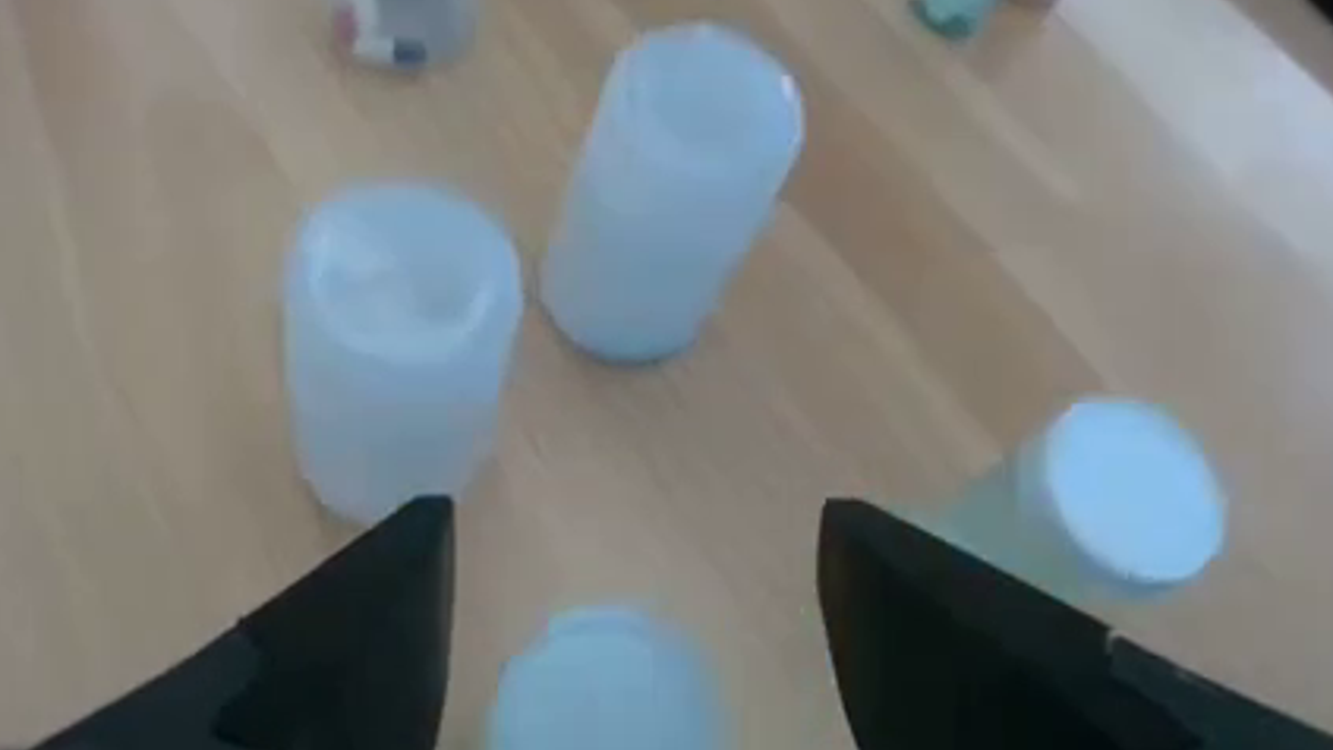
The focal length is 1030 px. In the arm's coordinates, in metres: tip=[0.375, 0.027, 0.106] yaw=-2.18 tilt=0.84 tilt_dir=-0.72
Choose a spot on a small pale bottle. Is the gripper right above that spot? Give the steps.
Small pale bottle: at (597, 726)
Spot straight below the gripper: (551, 672)
Offset right in the picture ≈ -0.002 m
Offset up in the picture ≈ -0.018 m
Picture right, in the arm's axes = (cos(yaw), sin(yaw)) = (cos(-2.18), sin(-2.18)) = (-0.572, -0.820)
Picture up, in the arm's axes = (-sin(yaw), cos(yaw)) = (0.820, -0.572)
Move = offset right · picture right + offset up · picture up = -0.002 · (-0.572, -0.820) + (-0.018) · (0.820, -0.572) = (-0.014, 0.012) m
New position = tip + move = (0.375, 0.027) + (-0.014, 0.012) = (0.361, 0.039) m
Length of the move = √((-0.014)² + 0.012²) = 0.018 m
Lined up (within 0.02 m)? 0.018 < 0.02, so yes
